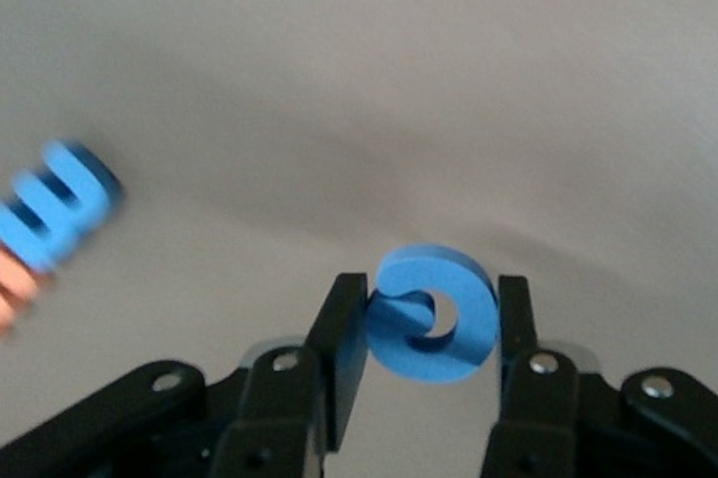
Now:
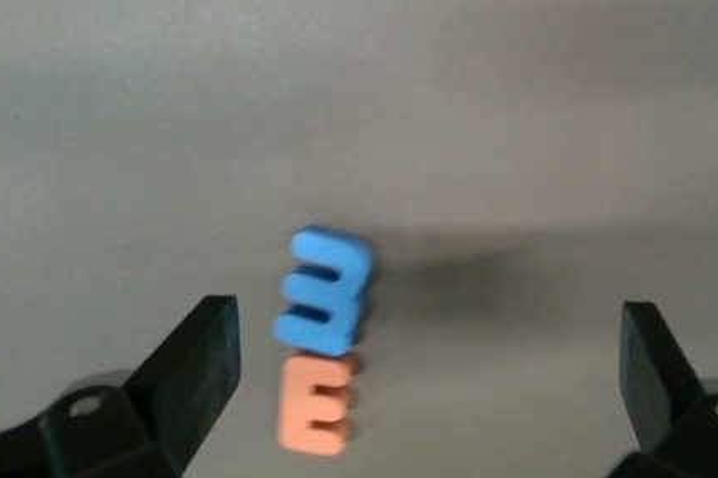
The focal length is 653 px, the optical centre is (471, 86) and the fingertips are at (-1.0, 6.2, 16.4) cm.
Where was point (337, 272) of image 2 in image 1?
[75, 196]
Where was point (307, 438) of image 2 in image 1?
out of view
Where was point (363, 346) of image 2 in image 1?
[63, 272]
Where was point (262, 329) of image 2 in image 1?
out of view
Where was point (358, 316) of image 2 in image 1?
[73, 246]
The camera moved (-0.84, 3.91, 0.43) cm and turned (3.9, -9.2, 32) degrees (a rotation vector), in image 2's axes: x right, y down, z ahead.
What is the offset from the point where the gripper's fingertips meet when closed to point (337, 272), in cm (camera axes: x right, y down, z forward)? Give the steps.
Same point in image 1: (75, 196)
Lens distortion: small
With the camera's turn undone = (75, 196) rotated by (-3.9, 9.2, -32) degrees = (316, 389)
Parallax in y = 389 - 272 = 117 px
Pixels from centre = 389 - 86 = 303 px
Depth = (focal length * move down - pixels from centre * move ahead) / parallax = (653 * 3.91 - 303 * 0.43) / 117 = (2553.23 - 130.29) / 117 = 2422.94 / 117 = 20.7 cm
Right of the camera = (x - centre x) * depth / focal length = (337 - 471) * 20.7 / 653 = -4.2 cm
Down from the camera = (y - centre y) * depth / focal length = (272 - 86) * 20.7 / 653 = 5.9 cm
From the fingertips = (right, down, depth) - fingertips = (-4.2, 5.9, 20.7) - (-1.0, 6.2, 16.4) = (-3.2, -0.3, 4.3) cm
Would the fingertips close on that exact spot? no
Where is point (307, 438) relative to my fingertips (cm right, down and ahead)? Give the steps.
Same point in image 1: out of view, so can't triangulate
Depth: about 20.9 cm
Right of the camera = (x - centre x) * depth / focal length = (307 - 471) * 20.9 / 653 = -5.2 cm
Down from the camera = (y - centre y) * depth / focal length = (438 - 86) * 20.9 / 653 = 11.3 cm
From the fingertips = (right, down, depth) - fingertips = (-5.2, 11.3, 20.9) - (-1.0, 6.2, 16.4) = (-4.2, 5.1, 4.5) cm
Would the fingertips close on that exact spot? no
